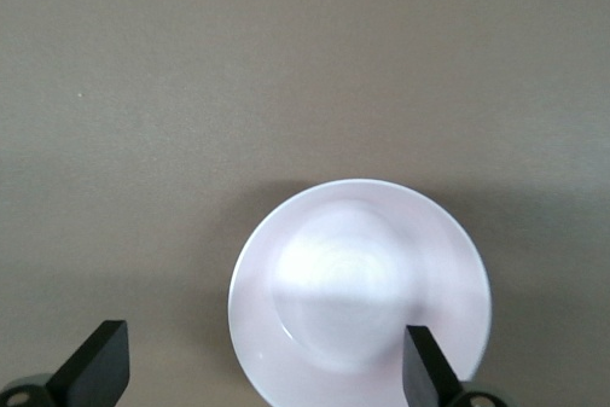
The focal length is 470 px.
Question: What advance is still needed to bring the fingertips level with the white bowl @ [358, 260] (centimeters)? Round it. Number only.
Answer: 9

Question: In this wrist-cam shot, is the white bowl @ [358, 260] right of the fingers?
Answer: yes

